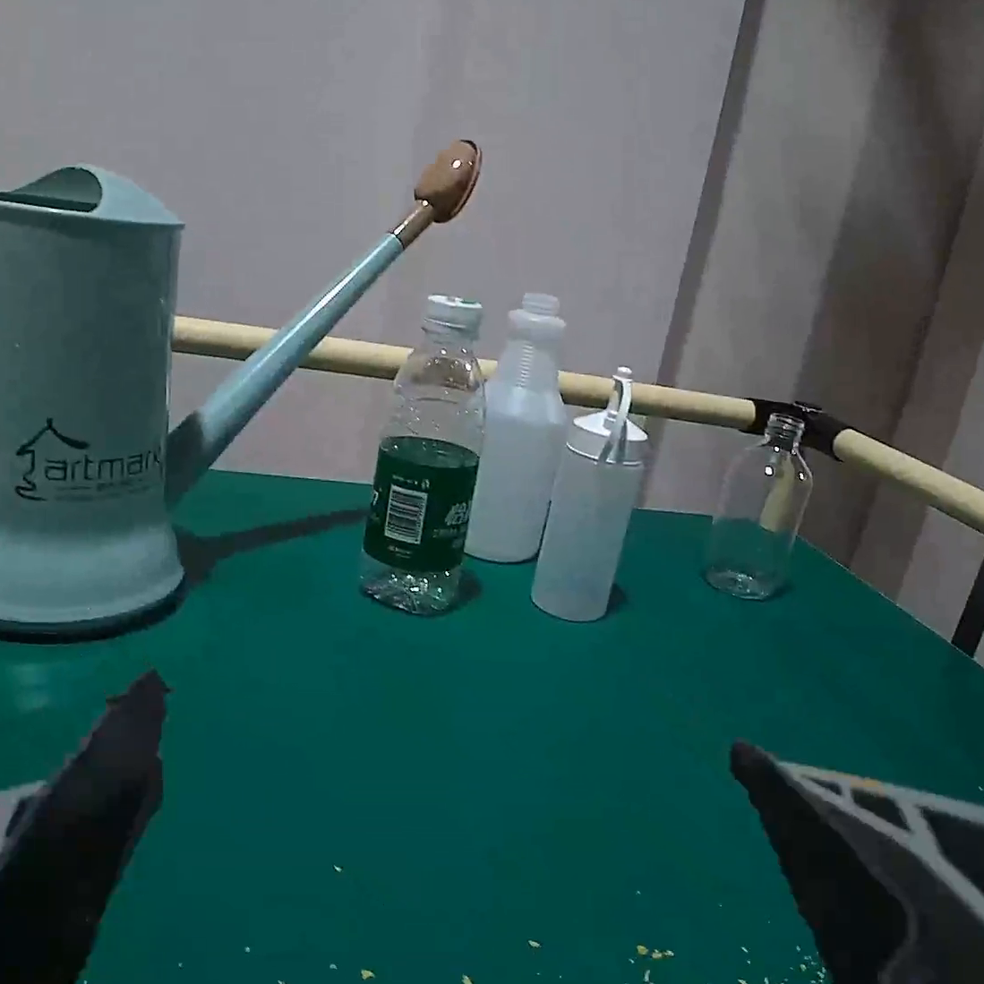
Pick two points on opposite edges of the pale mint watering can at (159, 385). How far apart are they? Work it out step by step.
Real size ≈ 20.5 cm
Edge pixels: (147, 193), (173, 595)
Size in pixels = √((173 − 147)² + (595 − 193)²) = 403 px
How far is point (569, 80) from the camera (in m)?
1.428
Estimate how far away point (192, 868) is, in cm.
30.2
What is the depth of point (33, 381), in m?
0.384
